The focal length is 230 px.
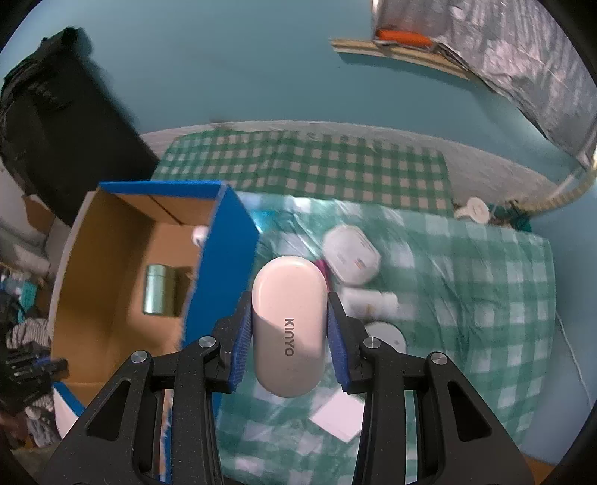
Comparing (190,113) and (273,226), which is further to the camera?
(190,113)

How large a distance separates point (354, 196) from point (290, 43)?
1.659ft

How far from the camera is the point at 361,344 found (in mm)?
75

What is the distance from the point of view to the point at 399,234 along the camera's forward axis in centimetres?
25.9

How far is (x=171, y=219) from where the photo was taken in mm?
300

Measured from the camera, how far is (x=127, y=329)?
0.877 feet

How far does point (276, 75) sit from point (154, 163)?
919mm

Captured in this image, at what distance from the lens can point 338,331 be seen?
85 mm

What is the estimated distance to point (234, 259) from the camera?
0.221 m

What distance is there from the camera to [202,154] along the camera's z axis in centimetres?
86.5

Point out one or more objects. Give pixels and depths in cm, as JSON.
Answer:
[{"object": "case", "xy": [288, 325], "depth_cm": 9.8}]

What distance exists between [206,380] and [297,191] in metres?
0.673

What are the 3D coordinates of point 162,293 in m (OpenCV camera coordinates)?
(-0.152, 0.063, 0.241)

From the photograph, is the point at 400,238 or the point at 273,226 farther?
the point at 273,226

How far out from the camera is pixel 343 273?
235mm

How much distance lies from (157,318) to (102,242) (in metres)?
0.139

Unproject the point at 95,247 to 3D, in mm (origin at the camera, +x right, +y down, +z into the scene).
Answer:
(-277, 9, 244)
